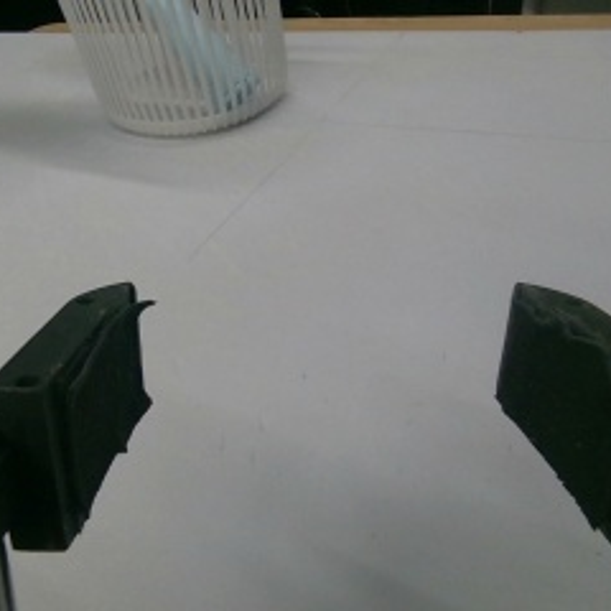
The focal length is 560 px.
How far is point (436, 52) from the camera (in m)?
0.369
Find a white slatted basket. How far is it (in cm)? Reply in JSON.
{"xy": [182, 57], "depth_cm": 29.5}
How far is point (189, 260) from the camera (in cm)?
23.7
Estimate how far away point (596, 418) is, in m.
0.078
